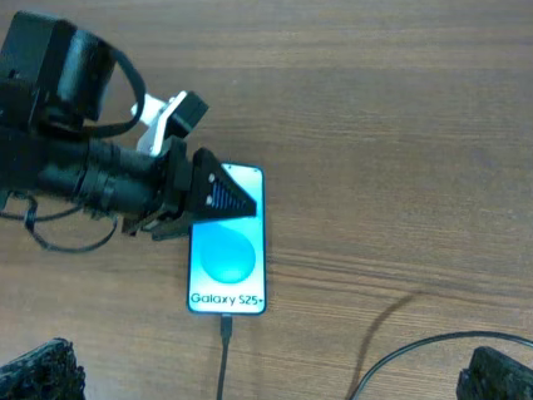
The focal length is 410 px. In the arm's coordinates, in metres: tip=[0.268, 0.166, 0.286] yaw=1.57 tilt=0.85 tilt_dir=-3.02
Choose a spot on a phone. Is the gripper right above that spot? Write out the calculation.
Phone: pixel (226, 286)
Going straight down, the gripper lands at: (323, 383)
Offset right in the image ≈ -0.085 m
Offset up in the image ≈ 0.083 m
Image right, in the arm's axes = (cos(yaw), sin(yaw)) = (cos(1.57), sin(1.57)) = (0.001, 1.000)
Image up, in the arm's axes = (-sin(yaw), cos(yaw)) = (-1.000, 0.001)
Move = offset right × image right + offset up × image up = -0.085 × (0.001, 1.000) + 0.083 × (-1.000, 0.001) = (-0.083, -0.085) m
Goal = tip + move = (0.268, 0.166) + (-0.083, -0.085) = (0.185, 0.081) m
Length of the move = √((-0.083)² + (-0.085)²) = 0.119 m
Lined up (within 0.02 m)? 0.119 ≥ 0.02, so no
